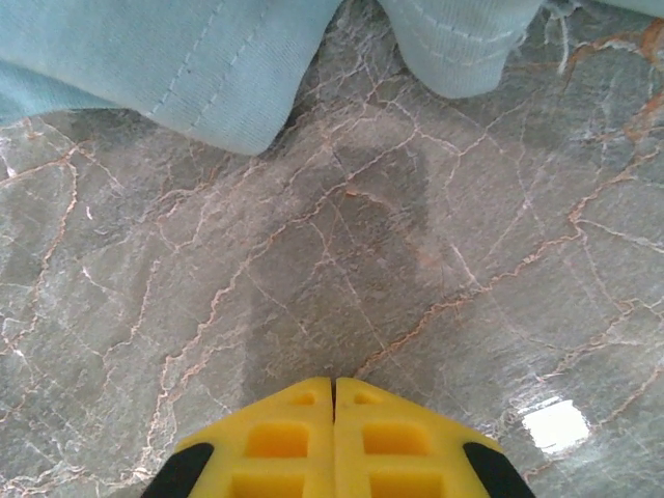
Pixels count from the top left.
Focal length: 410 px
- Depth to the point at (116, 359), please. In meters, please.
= 0.098
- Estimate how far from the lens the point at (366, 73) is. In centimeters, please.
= 8.6
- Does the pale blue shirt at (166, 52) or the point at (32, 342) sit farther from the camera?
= point at (32, 342)
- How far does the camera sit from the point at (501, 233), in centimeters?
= 8.9
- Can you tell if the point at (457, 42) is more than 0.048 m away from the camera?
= Yes
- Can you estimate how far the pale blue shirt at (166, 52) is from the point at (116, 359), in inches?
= 2.9
